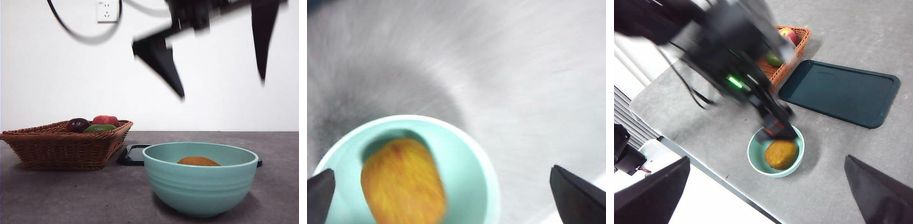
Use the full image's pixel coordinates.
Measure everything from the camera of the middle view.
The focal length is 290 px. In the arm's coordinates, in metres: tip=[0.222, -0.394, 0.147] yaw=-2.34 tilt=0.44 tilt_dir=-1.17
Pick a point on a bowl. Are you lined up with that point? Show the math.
Bowl: pixel (487, 175)
Going straight down, the gripper lands at: (422, 150)
Offset right in the image: about 0.046 m
Offset up in the image: about -0.018 m
Image right, in the arm's axes = (cos(yaw), sin(yaw)) = (cos(-2.34), sin(-2.34)) = (-0.696, -0.718)
Image up, in the arm's axes = (-sin(yaw), cos(yaw)) = (0.718, -0.696)
Move = offset right * image right + offset up * image up = 0.046 * (-0.696, -0.718) + (-0.018) * (0.718, -0.696) = (-0.045, -0.020) m
Target = tip + move = (0.222, -0.394) + (-0.045, -0.020) = (0.177, -0.414) m
Length of the move = sqrt((-0.045)^2 + (-0.020)^2) = 0.049 m
Lined up (within 0.02 m)? 0.049 >= 0.02, so no
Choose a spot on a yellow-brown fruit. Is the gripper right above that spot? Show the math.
Yellow-brown fruit: pixel (404, 189)
Going straight down, the gripper lands at: (422, 150)
Offset right in the image: about -0.014 m
Offset up in the image: about -0.026 m
Image right, in the arm's axes = (cos(yaw), sin(yaw)) = (cos(-2.34), sin(-2.34)) = (-0.696, -0.718)
Image up, in the arm's axes = (-sin(yaw), cos(yaw)) = (0.718, -0.696)
Move = offset right * image right + offset up * image up = -0.014 * (-0.696, -0.718) + (-0.026) * (0.718, -0.696) = (-0.009, 0.028) m
Target = tip + move = (0.222, -0.394) + (-0.009, 0.028) = (0.213, -0.366) m
Length of the move = sqrt((-0.009)^2 + 0.028^2) = 0.029 m
Lined up (within 0.02 m)? 0.029 >= 0.02, so no
